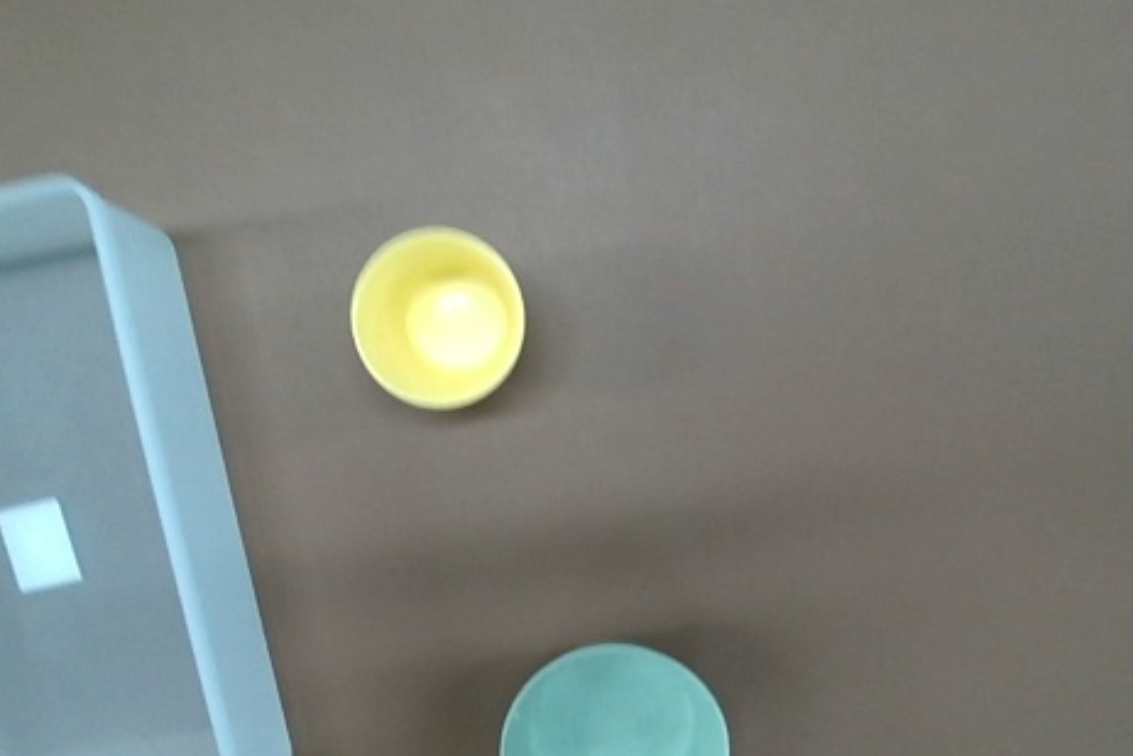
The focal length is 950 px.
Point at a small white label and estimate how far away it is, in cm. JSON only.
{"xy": [42, 556], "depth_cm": 51.3}
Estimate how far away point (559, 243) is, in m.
0.489
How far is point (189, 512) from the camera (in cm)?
43.6
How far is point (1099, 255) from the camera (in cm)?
48.8
